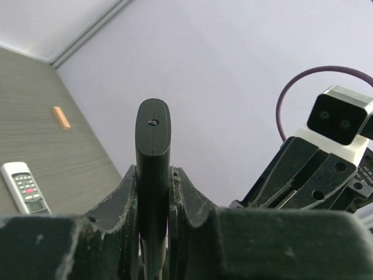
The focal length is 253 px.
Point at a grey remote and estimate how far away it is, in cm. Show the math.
Location: (25, 187)
Opposite edges: (12, 196), (36, 184)
Apparent size = √((36 − 12)² + (196 − 184)²) = 27 px
Physical size ≈ 5.1 cm
Distance = focal length × physical size / apparent size = 253 × 5.1 / 27 = 47.8 cm
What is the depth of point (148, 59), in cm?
87.9
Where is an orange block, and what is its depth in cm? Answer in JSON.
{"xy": [61, 117], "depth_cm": 74.9}
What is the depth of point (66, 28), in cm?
85.6
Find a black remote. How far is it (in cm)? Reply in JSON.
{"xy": [153, 124], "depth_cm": 10.1}
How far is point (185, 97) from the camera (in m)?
0.85
